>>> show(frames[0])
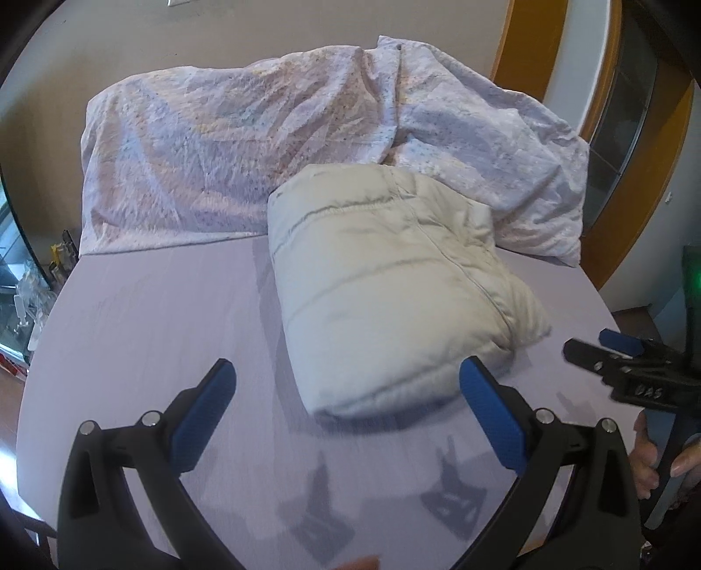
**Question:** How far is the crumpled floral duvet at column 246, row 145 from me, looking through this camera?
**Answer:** 33.8 centimeters

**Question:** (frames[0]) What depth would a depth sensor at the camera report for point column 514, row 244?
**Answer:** 51.4 centimeters

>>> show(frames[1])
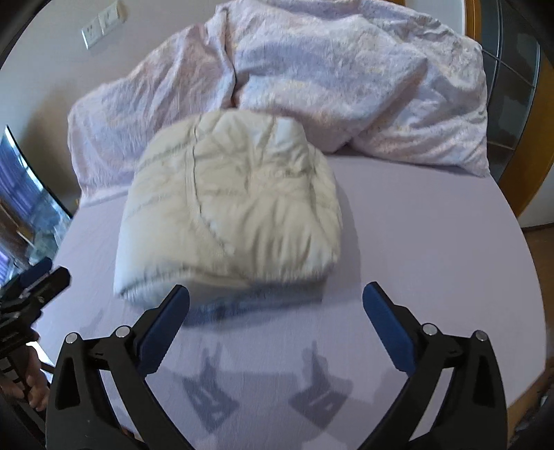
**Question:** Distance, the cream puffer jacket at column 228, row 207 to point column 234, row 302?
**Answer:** 14.3 centimeters

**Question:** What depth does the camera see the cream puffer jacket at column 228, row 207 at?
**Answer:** 19.8 centimeters

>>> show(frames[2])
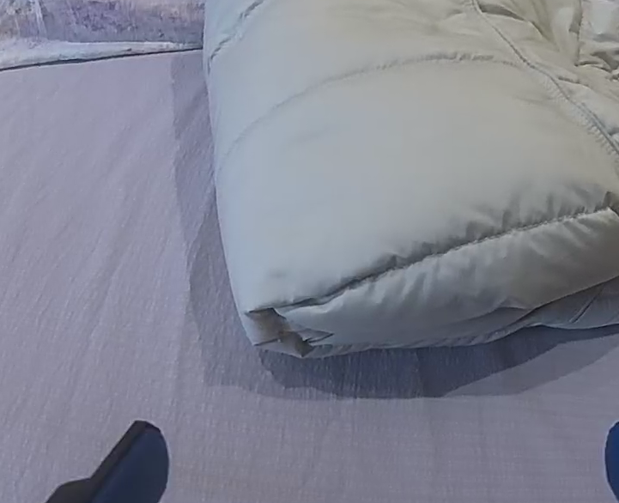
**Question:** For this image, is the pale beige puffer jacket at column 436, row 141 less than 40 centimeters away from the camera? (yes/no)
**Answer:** yes

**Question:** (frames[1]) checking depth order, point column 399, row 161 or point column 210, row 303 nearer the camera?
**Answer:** point column 210, row 303

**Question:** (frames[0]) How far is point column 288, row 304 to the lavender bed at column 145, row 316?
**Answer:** 22.0 centimeters

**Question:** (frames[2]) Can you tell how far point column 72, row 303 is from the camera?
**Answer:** 27.5 centimeters

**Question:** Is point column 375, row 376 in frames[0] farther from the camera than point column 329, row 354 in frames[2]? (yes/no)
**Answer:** no

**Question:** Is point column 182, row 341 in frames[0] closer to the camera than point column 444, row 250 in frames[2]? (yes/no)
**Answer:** no

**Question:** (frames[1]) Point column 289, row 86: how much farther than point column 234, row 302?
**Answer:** 6.1 centimeters

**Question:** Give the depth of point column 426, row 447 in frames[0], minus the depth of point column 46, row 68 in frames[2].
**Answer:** -16.7 centimeters

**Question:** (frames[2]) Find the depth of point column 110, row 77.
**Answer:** 40.8 centimeters

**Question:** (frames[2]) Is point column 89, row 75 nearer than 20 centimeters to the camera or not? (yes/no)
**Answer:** no

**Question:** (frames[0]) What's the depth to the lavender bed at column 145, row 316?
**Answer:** 28.5 centimeters

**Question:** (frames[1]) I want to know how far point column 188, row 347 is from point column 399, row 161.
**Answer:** 50.9 centimeters

